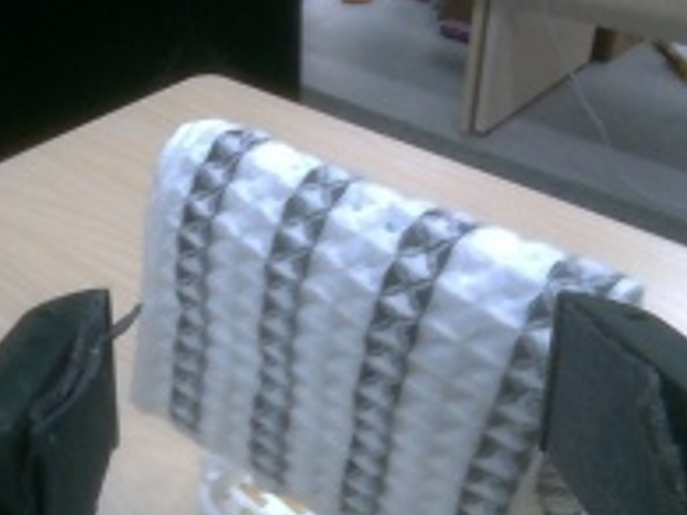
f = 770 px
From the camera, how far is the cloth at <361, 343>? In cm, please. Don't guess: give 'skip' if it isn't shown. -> 20.4 centimetres
